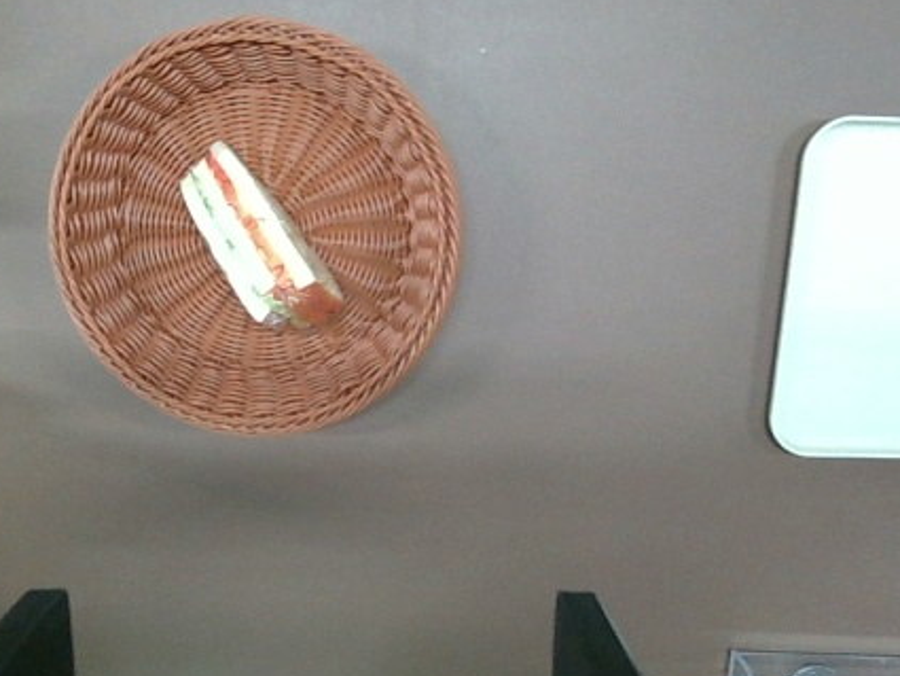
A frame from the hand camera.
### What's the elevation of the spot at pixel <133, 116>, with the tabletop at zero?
3.2 cm.

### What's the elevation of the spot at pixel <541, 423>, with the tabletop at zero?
0.0 cm.

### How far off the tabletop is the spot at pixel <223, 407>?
4.4 cm.

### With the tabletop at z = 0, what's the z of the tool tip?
48.9 cm.

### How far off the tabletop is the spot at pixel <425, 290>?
4.7 cm.

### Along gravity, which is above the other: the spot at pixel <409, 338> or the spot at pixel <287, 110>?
The spot at pixel <409, 338>.

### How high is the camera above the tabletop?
63.8 cm.

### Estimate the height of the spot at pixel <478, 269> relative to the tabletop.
0.0 cm.

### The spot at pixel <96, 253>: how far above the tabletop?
3.1 cm.

